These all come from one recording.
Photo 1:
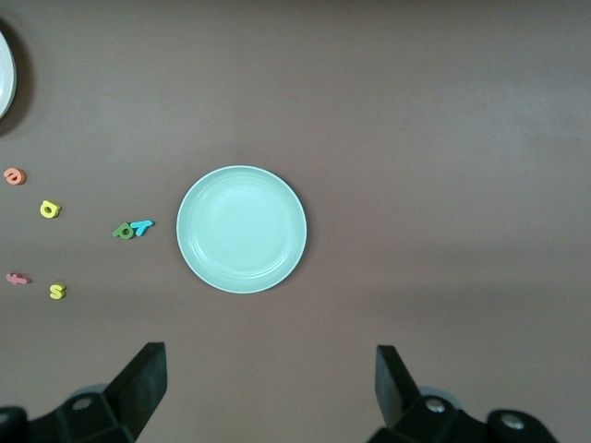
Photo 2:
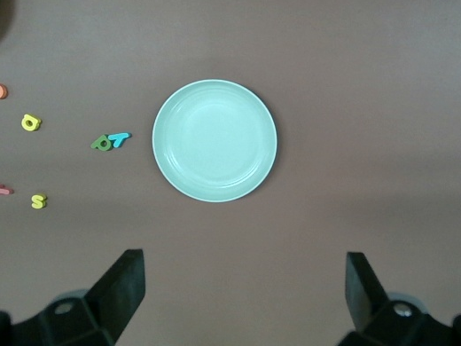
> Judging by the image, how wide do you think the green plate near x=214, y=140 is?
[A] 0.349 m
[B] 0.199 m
B
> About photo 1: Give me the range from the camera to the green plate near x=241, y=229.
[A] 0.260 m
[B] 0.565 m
B
